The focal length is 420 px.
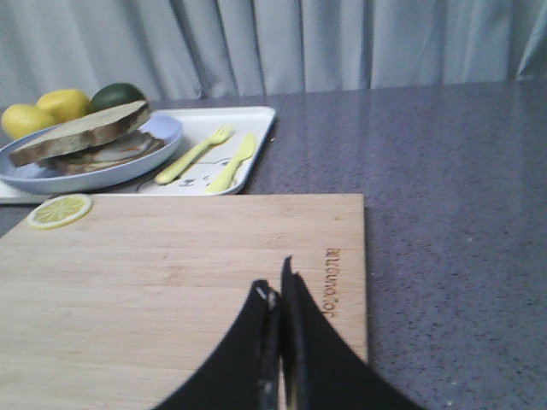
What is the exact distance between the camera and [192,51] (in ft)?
2.373

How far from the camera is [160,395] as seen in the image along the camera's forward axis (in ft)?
0.765

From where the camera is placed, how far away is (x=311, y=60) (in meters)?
0.699

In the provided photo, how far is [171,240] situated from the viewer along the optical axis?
0.360m

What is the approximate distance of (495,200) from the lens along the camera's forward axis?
0.393 m

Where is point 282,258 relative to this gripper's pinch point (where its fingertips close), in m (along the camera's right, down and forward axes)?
(0.006, 0.017, 0.207)

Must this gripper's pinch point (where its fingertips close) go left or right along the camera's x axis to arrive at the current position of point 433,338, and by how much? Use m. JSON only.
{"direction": "right", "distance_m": 0.100}

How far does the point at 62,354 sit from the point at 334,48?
23.44 inches

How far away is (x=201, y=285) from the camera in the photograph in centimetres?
30.7

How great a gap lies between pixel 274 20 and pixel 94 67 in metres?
0.344

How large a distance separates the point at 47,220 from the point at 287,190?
236mm

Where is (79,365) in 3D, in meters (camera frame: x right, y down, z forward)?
(-0.116, 0.103, 0.257)

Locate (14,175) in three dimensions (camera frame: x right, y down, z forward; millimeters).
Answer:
(-305, -23, 504)

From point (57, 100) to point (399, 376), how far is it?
60.5cm

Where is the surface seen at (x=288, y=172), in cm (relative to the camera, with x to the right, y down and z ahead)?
(2.0, -2.7, 48.5)

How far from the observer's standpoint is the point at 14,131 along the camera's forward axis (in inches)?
23.41

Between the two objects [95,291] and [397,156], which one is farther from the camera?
[397,156]

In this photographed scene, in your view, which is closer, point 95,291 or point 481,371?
point 481,371

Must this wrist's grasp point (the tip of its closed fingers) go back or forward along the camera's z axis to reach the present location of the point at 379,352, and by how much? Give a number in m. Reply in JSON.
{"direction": "forward", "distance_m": 0.145}

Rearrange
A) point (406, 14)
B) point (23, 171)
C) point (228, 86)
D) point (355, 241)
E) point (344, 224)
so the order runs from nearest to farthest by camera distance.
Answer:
point (355, 241) < point (344, 224) < point (23, 171) < point (406, 14) < point (228, 86)

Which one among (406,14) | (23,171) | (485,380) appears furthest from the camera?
(406,14)

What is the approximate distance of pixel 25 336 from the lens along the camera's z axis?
0.925 feet

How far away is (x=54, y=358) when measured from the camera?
264mm

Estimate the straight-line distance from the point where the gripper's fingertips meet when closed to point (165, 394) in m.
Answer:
0.153

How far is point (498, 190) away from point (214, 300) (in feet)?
0.957

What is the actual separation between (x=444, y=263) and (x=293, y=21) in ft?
1.595

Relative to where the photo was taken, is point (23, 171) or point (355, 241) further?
point (23, 171)
